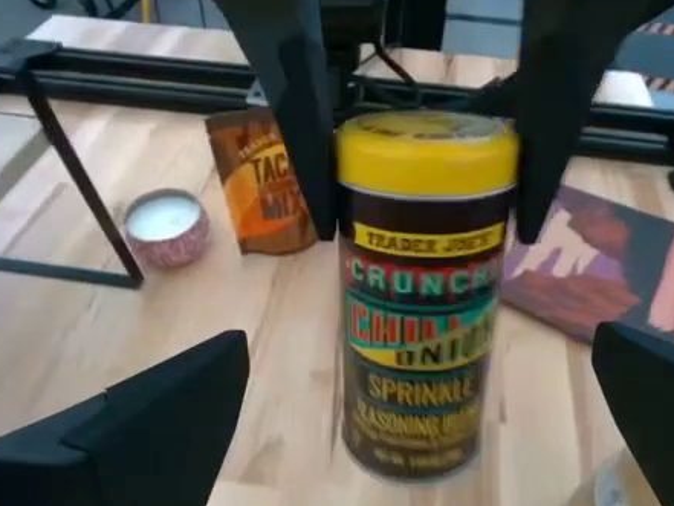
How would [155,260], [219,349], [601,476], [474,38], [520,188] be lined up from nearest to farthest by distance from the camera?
[219,349] < [520,188] < [601,476] < [155,260] < [474,38]

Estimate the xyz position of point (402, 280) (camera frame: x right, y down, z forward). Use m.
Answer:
(0.016, 0.007, 0.121)

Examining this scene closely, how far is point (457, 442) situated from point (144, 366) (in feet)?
0.846

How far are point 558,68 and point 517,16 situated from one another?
2568 millimetres

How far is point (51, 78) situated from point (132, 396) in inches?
23.21

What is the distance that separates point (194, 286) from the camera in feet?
1.266

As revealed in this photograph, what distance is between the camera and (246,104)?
521mm

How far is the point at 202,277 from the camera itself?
1.284 ft

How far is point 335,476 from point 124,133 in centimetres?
39.9

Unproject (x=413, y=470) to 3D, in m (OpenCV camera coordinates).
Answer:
(0.023, 0.066, 0.148)

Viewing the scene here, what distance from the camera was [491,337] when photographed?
0.140 meters

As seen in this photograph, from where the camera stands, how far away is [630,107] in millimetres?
503

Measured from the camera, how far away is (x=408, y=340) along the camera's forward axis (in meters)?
0.128

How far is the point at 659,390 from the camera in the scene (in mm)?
79

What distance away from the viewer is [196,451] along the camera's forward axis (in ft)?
0.285

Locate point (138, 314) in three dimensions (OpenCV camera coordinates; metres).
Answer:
(-0.144, 0.045, 0.370)

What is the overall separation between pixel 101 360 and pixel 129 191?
0.172 metres

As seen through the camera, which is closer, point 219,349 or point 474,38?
point 219,349

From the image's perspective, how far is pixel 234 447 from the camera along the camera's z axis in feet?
0.997

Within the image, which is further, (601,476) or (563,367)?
(563,367)

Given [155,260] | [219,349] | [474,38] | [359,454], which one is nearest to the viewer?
[219,349]

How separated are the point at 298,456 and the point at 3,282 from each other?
0.268m
